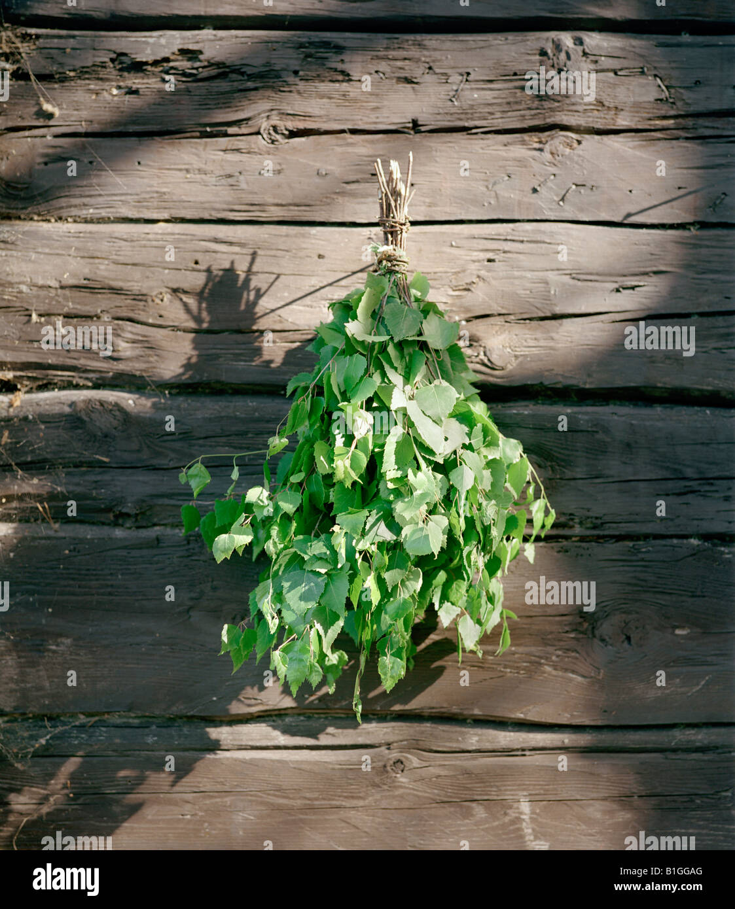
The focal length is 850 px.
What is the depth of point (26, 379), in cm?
103.1
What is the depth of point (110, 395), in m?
1.026
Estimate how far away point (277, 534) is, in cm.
84.5
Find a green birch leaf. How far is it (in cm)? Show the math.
Pixel: (296, 662)
Edge pixels: (294, 696), (298, 638)
Apparent span = √((298 - 294)² + (696 - 638)²) = 58 px
True span ≈ 5.5 cm
Distance = focal length × true span / apparent span = 850 × 5.5 / 58 = 80.6 cm
